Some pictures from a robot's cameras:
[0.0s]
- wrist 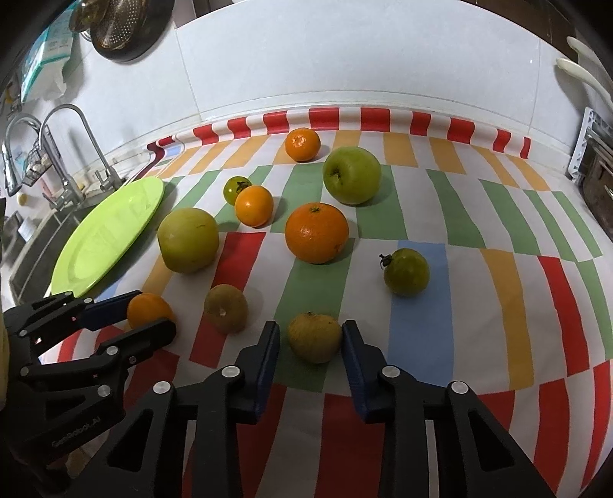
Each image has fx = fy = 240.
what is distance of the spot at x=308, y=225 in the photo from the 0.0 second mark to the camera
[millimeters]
The range from the camera to the spot at x=308, y=225 in the photo from the 0.0 second mark is 142 millimetres.
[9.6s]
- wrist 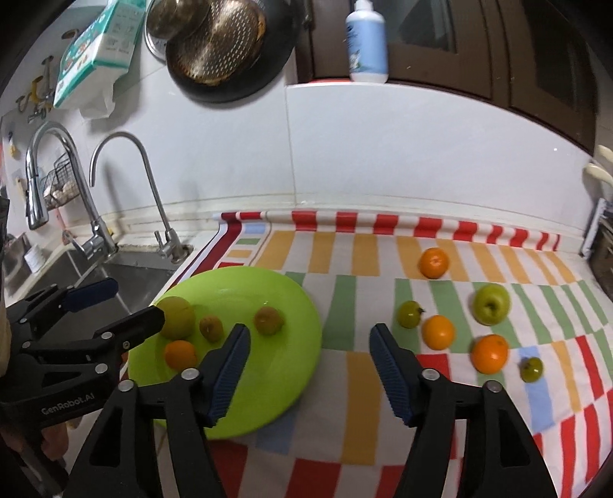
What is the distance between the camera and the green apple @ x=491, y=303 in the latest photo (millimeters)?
From where the picture was taken, the green apple @ x=491, y=303 in the latest photo is about 200 millimetres away.
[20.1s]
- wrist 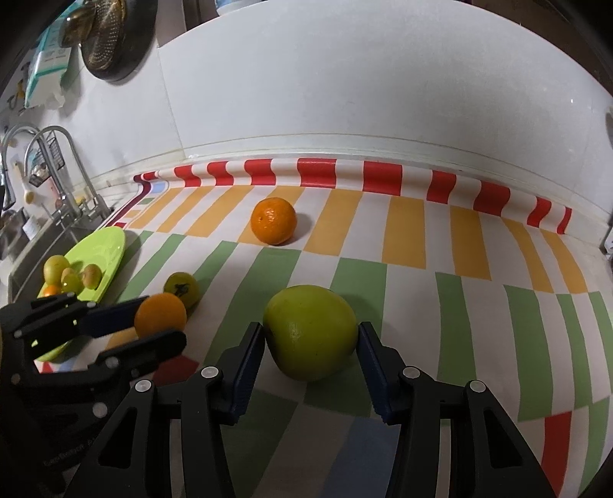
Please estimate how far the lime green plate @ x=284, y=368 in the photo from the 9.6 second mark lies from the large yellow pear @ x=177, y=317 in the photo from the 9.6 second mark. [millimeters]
Taking depth into account, the lime green plate @ x=284, y=368 in the photo from the 9.6 second mark and the large yellow pear @ x=177, y=317 in the photo from the 9.6 second mark are 123 millimetres apart.
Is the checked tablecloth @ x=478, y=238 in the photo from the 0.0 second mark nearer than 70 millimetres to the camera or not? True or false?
False.
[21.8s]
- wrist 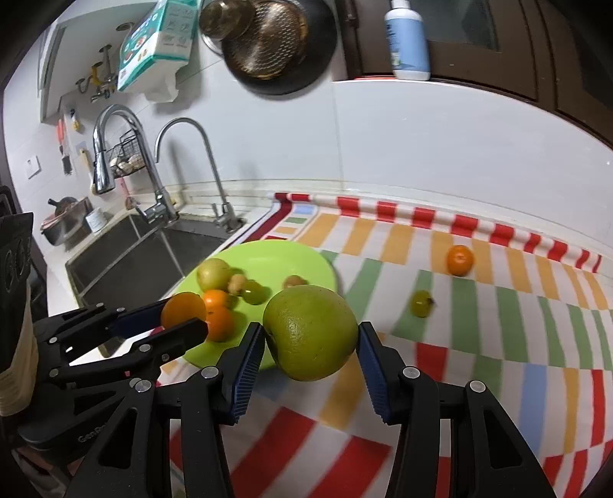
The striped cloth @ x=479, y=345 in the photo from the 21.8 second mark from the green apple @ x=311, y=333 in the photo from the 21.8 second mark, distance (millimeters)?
Between the striped cloth @ x=479, y=345 in the photo from the 21.8 second mark and the green apple @ x=311, y=333 in the photo from the 21.8 second mark, the distance is 211 millimetres.
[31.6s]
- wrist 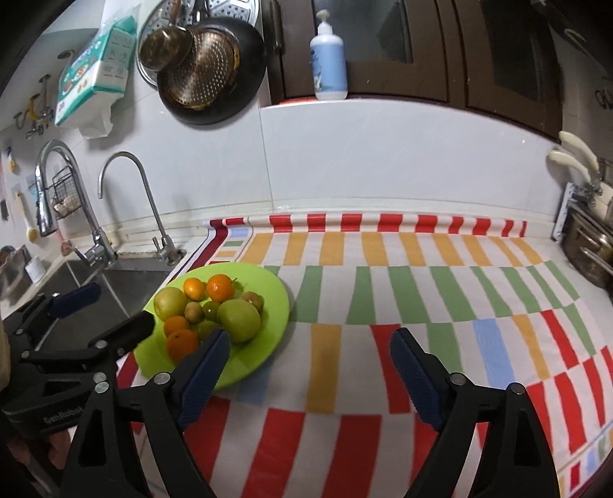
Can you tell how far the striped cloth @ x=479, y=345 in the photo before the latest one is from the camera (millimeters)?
The depth of the striped cloth @ x=479, y=345 in the photo before the latest one is 193 millimetres.
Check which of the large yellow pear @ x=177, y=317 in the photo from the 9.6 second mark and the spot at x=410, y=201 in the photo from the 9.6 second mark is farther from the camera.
As for the large yellow pear @ x=177, y=317 in the photo from the 9.6 second mark and the spot at x=410, y=201 in the photo from the 9.6 second mark, the farther away is the spot at x=410, y=201 in the photo from the 9.6 second mark.
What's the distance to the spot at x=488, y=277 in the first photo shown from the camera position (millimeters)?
Seen from the camera, the spot at x=488, y=277 in the first photo shown lies at a depth of 134 millimetres.
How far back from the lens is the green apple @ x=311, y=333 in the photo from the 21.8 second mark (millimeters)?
Judging by eye, the green apple @ x=311, y=333 in the photo from the 21.8 second mark is 99 millimetres from the camera.
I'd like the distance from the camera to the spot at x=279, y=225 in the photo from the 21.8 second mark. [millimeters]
The spot at x=279, y=225 in the photo from the 21.8 second mark appears at a camera distance of 441 millimetres.
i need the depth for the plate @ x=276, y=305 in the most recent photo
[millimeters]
The distance from the camera to the plate @ x=276, y=305 in the most recent photo is 282 millimetres.
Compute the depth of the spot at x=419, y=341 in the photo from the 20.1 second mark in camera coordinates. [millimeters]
From where the picture was taken, the spot at x=419, y=341 in the photo from the 20.1 second mark is about 132 millimetres away.
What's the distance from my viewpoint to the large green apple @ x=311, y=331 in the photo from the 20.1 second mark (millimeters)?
Measured from the camera, the large green apple @ x=311, y=331 in the photo from the 20.1 second mark is 99 millimetres away.
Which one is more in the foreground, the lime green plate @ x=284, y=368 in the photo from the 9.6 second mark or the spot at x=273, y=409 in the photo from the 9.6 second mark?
Looking at the lime green plate @ x=284, y=368 in the photo from the 9.6 second mark and the spot at x=273, y=409 in the photo from the 9.6 second mark, the camera sits closer to the spot at x=273, y=409 in the photo from the 9.6 second mark.
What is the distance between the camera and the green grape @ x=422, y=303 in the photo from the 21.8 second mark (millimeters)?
The distance from the camera to the green grape @ x=422, y=303 in the photo from the 21.8 second mark comes out to 228 millimetres.
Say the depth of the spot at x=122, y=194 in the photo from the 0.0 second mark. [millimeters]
Seen from the camera, the spot at x=122, y=194 in the photo from the 0.0 second mark lies at a depth of 274 millimetres.
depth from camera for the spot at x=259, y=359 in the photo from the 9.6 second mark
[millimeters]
The range from the camera to the spot at x=259, y=359 in the photo from the 9.6 second mark is 212 millimetres.
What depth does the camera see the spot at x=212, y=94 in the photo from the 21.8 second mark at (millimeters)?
The spot at x=212, y=94 in the photo from the 21.8 second mark is at a depth of 391 millimetres.
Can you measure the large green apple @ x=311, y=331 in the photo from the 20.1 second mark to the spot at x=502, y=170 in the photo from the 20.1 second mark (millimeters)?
The 3D distance between the large green apple @ x=311, y=331 in the photo from the 20.1 second mark and the spot at x=502, y=170 in the photo from the 20.1 second mark comes to 279 millimetres.
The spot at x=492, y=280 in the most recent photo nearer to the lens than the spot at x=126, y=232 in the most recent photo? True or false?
True.
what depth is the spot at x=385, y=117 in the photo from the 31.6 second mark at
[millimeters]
The range from the camera to the spot at x=385, y=117 in the photo from the 31.6 second mark is 334 millimetres.
